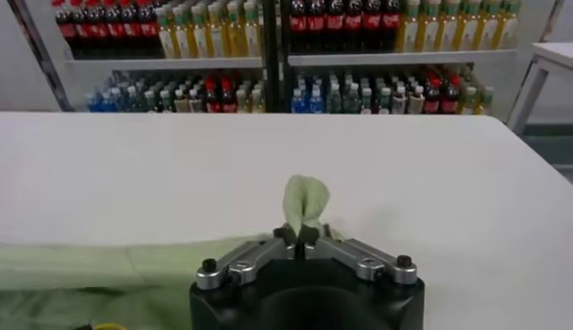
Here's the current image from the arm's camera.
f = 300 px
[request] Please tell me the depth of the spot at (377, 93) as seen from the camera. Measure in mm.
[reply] 1283
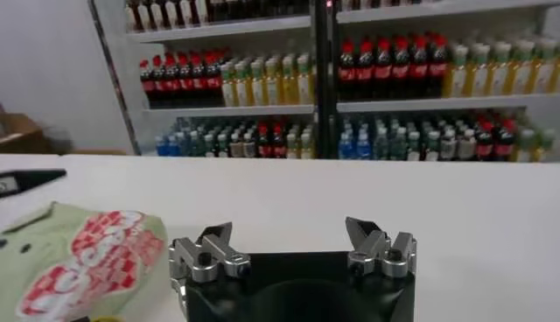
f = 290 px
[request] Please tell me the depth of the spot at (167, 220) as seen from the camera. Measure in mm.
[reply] 478
